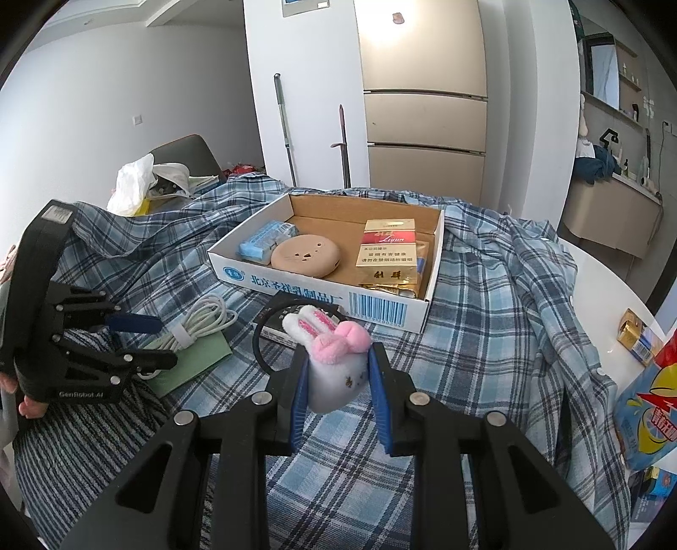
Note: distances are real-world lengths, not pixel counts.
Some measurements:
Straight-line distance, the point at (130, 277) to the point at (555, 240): 65 cm.
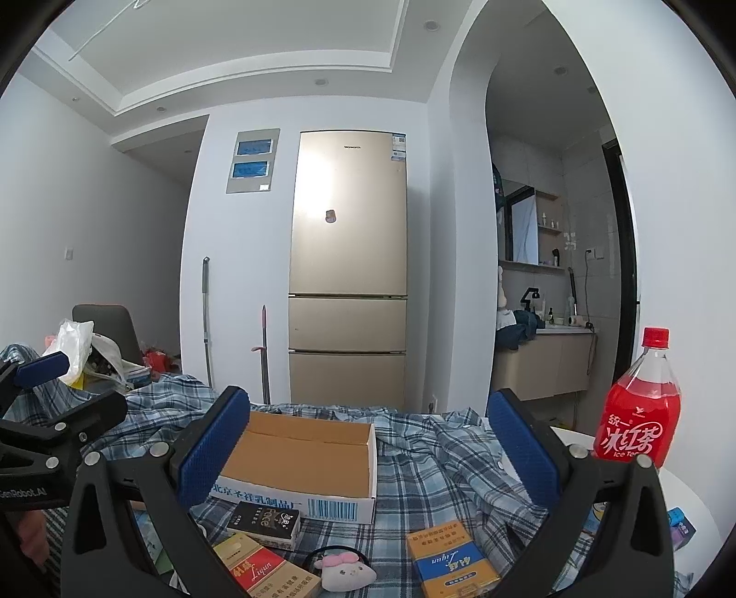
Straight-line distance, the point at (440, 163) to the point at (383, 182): 56 cm.
